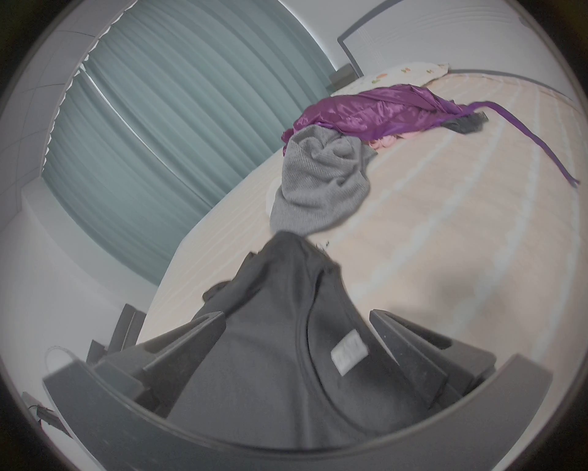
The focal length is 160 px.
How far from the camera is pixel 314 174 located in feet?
0.713

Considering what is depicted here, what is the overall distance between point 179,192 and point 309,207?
157.7cm

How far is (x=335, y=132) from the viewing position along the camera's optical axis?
9.53 inches

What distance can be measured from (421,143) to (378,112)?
10.7 centimetres

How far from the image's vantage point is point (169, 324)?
0.361 metres

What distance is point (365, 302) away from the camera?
5.13 inches

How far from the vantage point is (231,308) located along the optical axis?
0.218 meters

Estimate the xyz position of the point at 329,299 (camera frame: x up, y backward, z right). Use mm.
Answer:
(-62, -146, 35)

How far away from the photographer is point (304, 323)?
5.56 inches

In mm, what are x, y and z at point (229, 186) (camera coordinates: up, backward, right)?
(447, -1369, -591)

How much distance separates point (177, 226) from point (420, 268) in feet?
6.287

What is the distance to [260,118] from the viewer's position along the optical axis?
3.653 feet

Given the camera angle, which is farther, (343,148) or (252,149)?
(252,149)

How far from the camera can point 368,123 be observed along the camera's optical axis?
0.251 metres

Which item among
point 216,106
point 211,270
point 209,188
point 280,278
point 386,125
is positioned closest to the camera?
point 280,278

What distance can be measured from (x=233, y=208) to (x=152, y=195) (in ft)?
4.279

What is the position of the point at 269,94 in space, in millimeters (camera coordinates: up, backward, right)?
(1144, -1021, -198)

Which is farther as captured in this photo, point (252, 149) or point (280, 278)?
point (252, 149)

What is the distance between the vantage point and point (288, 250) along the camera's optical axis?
206mm

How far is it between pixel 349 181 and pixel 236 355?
27.3cm

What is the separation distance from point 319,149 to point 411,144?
0.179m

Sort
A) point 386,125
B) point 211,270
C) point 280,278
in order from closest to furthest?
point 280,278 < point 386,125 < point 211,270

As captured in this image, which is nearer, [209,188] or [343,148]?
[343,148]
